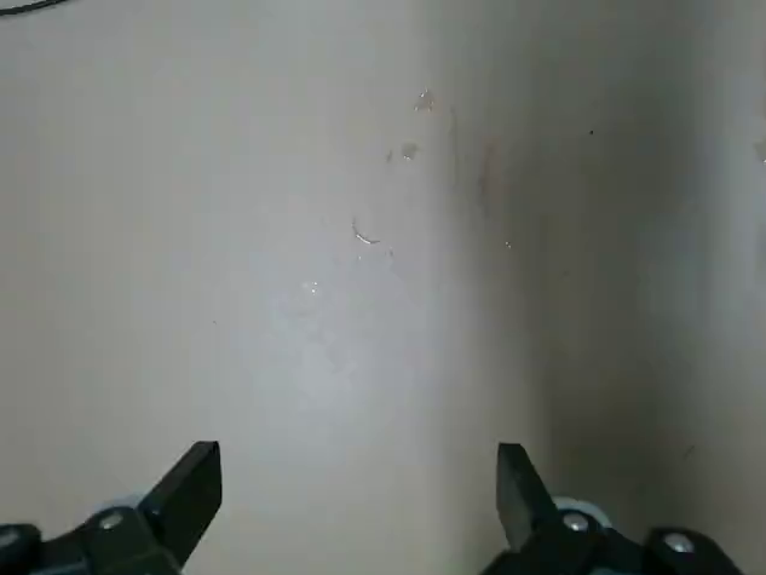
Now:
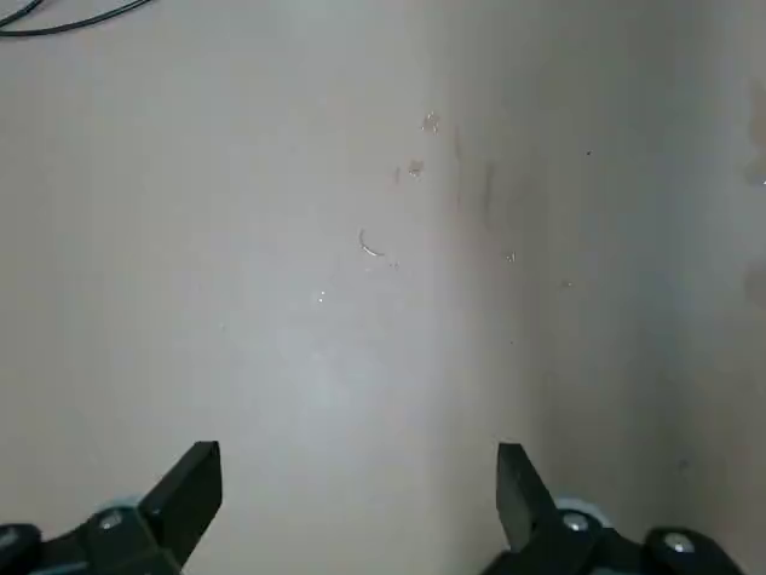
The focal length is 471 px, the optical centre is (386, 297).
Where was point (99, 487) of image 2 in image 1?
[95, 488]
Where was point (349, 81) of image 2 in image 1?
[337, 62]
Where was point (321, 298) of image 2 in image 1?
[315, 290]
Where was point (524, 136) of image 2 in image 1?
[523, 115]
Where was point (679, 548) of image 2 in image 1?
on the gripper
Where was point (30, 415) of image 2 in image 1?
[21, 418]
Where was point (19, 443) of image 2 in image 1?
[12, 446]
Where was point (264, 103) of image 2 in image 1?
[249, 87]
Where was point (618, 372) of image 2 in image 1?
[625, 359]
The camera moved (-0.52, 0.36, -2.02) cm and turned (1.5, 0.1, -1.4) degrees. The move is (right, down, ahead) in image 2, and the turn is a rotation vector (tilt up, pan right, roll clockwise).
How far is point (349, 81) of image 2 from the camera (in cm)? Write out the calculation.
Same point in image 1: (337, 62)
Lens distortion: small
Without the rotation = (337, 62) rotated by (-1.5, -0.1, 1.4) degrees = (342, 76)
Shift in x = 342 - 349 = -7 px, too small to triangulate
Depth by eye ~ 52.1 cm
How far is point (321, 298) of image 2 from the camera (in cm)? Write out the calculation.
Same point in image 1: (315, 290)
Lens distortion: small
Without the rotation = (315, 290) rotated by (-1.5, -0.1, 1.4) degrees = (314, 301)
Shift in x = 314 - 321 = -7 px, too small to triangulate
Depth by eye ~ 56.6 cm
